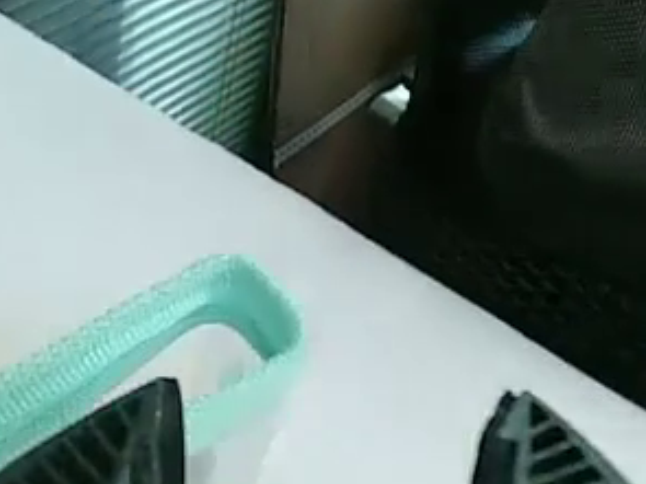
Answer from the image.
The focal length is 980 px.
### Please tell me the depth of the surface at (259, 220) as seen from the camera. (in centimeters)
Looks like 52.5 centimeters.

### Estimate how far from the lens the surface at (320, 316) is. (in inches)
The depth is 19.1 inches.

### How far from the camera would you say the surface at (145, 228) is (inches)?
Roughly 19.8 inches.

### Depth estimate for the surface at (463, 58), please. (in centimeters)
The depth is 67.6 centimeters.

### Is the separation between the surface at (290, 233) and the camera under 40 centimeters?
No.

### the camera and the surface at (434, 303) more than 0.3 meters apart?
Yes.

